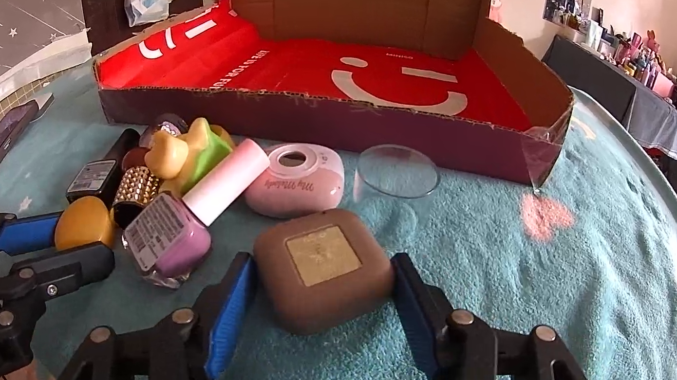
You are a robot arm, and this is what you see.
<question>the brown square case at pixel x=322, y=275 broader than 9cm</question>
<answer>no</answer>
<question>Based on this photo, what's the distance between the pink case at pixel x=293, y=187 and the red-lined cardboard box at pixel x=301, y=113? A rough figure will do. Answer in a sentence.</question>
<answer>It comes to 5cm.</answer>
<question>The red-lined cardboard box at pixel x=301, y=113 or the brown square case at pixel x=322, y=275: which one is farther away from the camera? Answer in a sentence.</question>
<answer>That would be the red-lined cardboard box.</answer>
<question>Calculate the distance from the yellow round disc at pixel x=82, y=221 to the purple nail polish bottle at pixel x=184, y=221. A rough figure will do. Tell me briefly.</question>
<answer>Approximately 6cm.</answer>
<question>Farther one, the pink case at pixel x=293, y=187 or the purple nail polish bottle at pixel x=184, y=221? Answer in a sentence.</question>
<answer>The more distant is the pink case.</answer>
